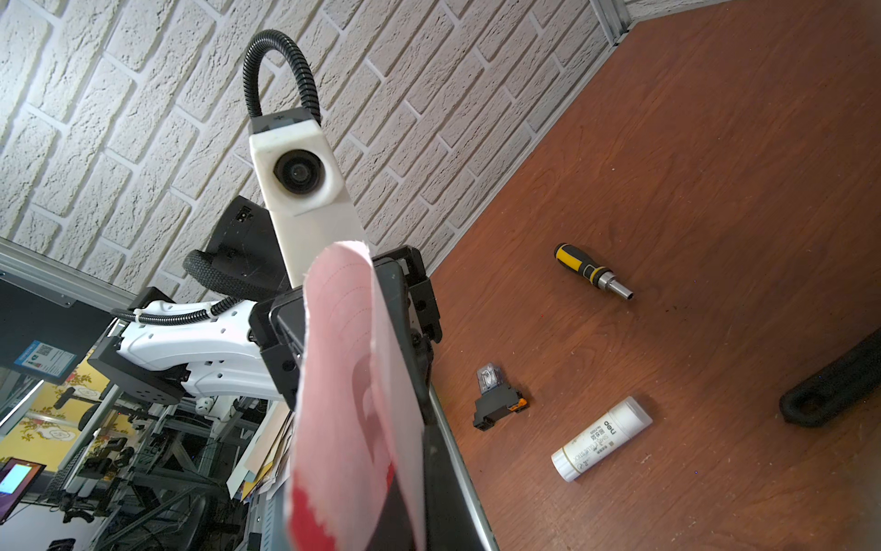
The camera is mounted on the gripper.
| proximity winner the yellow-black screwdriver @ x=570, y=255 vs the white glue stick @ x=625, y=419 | white glue stick |
